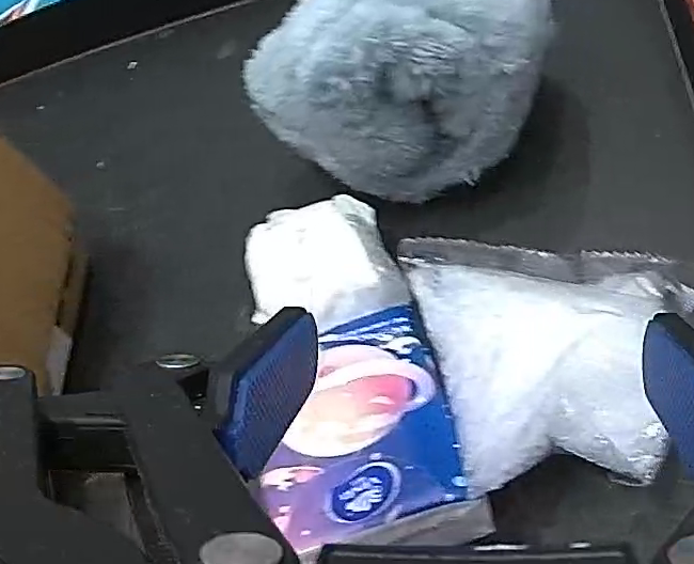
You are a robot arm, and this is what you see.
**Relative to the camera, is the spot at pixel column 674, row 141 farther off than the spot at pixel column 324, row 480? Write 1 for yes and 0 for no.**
1

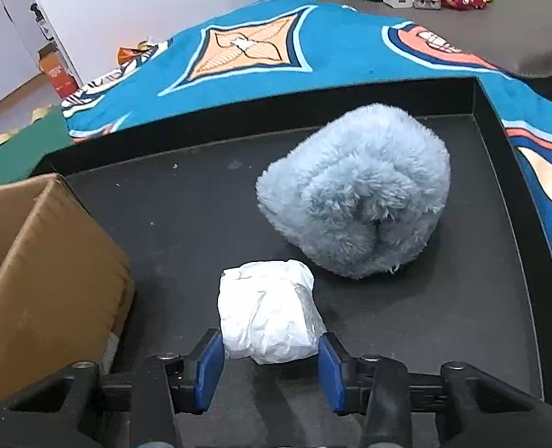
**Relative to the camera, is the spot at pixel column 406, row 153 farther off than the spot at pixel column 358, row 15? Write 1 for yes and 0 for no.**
0

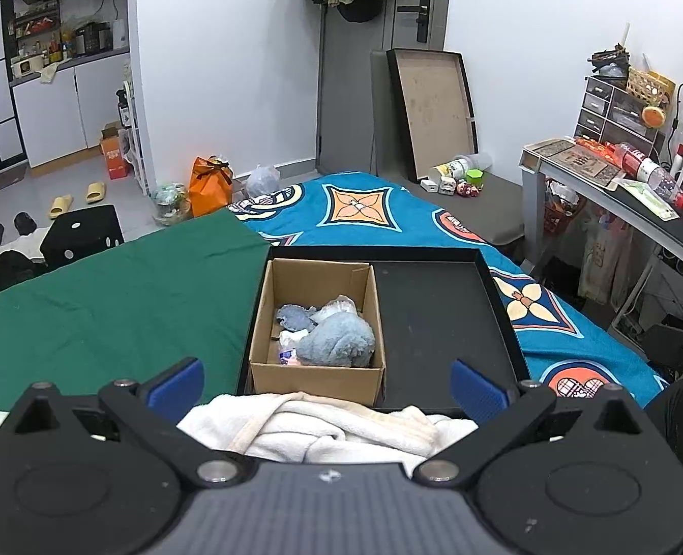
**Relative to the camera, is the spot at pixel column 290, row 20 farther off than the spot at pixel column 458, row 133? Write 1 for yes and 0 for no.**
1

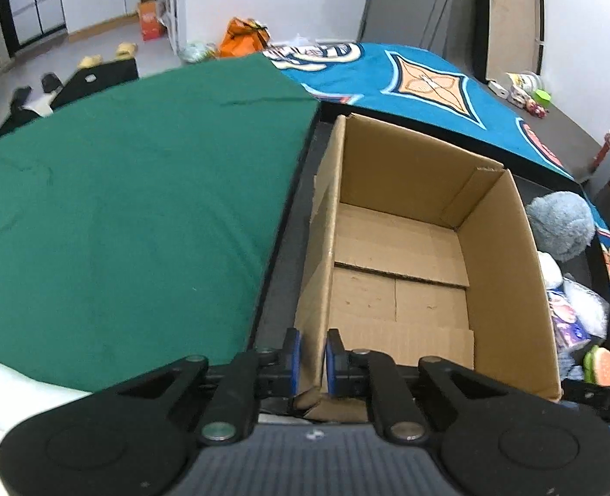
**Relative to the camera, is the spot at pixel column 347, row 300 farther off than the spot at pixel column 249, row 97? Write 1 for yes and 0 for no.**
0

